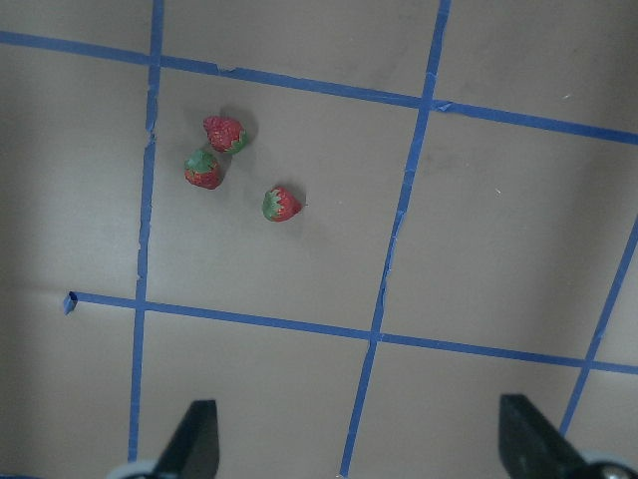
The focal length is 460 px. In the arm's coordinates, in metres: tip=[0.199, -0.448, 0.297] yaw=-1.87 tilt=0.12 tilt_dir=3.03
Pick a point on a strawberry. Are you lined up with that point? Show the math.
Strawberry: at (226, 134)
Where the gripper would land: (328, 231)
Gap right in the image ≈ -0.086 m
Gap up in the image ≈ 0.095 m
Image right, in the arm's axes = (cos(yaw), sin(yaw)) = (cos(-1.87), sin(-1.87)) = (-0.295, -0.956)
Image up, in the arm's axes = (-sin(yaw), cos(yaw)) = (0.956, -0.295)
Move = gap right × image right + gap up × image up = -0.086 × (-0.295, -0.956) + 0.095 × (0.956, -0.295) = (0.116, 0.054) m
Goal = tip + move = (0.199, -0.448) + (0.116, 0.054) = (0.315, -0.394) m
Length of the move = √(0.116² + 0.054²) = 0.128 m
Lined up (within 0.02 m)? 0.128 ≥ 0.02, so no
